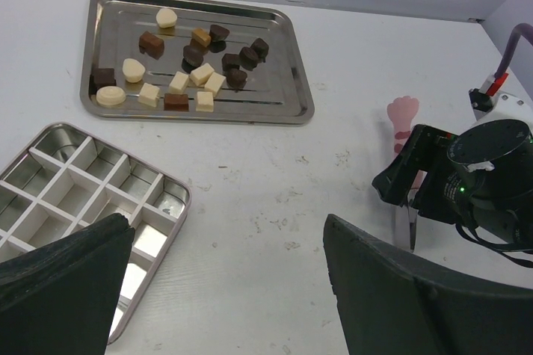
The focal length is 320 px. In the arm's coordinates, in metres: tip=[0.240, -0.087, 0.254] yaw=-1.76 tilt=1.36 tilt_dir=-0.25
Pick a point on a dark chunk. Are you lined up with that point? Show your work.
Dark chunk: at (231, 62)
Spot straight below the gripper: (179, 293)
Gap right in the picture: about 0.052 m
Gap up in the picture: about 0.355 m
Picture right, in the arm's axes = (cos(yaw), sin(yaw)) = (cos(-1.76), sin(-1.76)) = (-0.188, -0.982)
Picture up, in the arm's axes = (-sin(yaw), cos(yaw)) = (0.982, -0.188)
Move = gap right * picture right + gap up * picture up = 0.052 * (-0.188, -0.982) + 0.355 * (0.982, -0.188) = (0.339, -0.118) m
Target = tip + move = (0.240, -0.087) + (0.339, -0.118) = (0.579, -0.205) m
Length of the move = sqrt(0.339^2 + (-0.118)^2) = 0.359 m
Lined up (within 0.02 m)? 0.359 >= 0.02, so no
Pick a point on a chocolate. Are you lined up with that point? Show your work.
Chocolate: at (176, 100)
Spot straight below the gripper: (179, 293)
Gap right in the picture: about -0.027 m
Gap up in the picture: about 0.259 m
Picture right, in the arm's axes = (cos(yaw), sin(yaw)) = (cos(-1.76), sin(-1.76)) = (-0.188, -0.982)
Picture up, in the arm's axes = (-sin(yaw), cos(yaw)) = (0.982, -0.188)
Move = gap right * picture right + gap up * picture up = -0.027 * (-0.188, -0.982) + 0.259 * (0.982, -0.188) = (0.259, -0.022) m
Target = tip + move = (0.240, -0.087) + (0.259, -0.022) = (0.499, -0.109) m
Length of the move = sqrt(0.259^2 + (-0.022)^2) = 0.260 m
Lined up (within 0.02 m)? 0.260 >= 0.02, so no
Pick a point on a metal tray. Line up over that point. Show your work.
Metal tray: at (273, 102)
Spot straight below the gripper: (179, 293)
Gap right in the picture: about 0.124 m
Gap up in the picture: about 0.298 m
Picture right, in the arm's axes = (cos(yaw), sin(yaw)) = (cos(-1.76), sin(-1.76)) = (-0.188, -0.982)
Picture up, in the arm's axes = (-sin(yaw), cos(yaw)) = (0.982, -0.188)
Move = gap right * picture right + gap up * picture up = 0.124 * (-0.188, -0.982) + 0.298 * (0.982, -0.188) = (0.269, -0.178) m
Target = tip + move = (0.240, -0.087) + (0.269, -0.178) = (0.509, -0.265) m
Length of the move = sqrt(0.269^2 + (-0.178)^2) = 0.323 m
Lined up already (within 0.02 m)? 0.323 >= 0.02, so no
